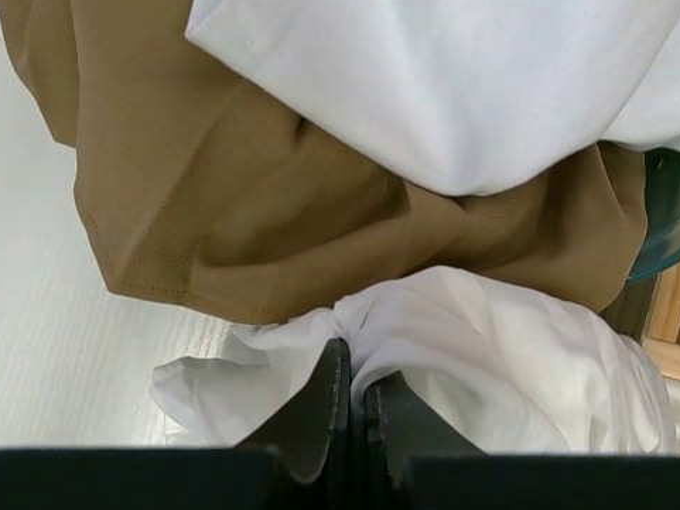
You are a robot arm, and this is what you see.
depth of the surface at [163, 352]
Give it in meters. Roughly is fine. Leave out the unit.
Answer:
0.31
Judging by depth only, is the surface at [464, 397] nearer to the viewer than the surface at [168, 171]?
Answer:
yes
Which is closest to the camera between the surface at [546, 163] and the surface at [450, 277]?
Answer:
surface at [450, 277]
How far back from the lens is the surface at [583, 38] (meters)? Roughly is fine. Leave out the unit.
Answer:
0.19
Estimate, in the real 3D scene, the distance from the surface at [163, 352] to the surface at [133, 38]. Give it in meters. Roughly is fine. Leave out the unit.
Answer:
0.18
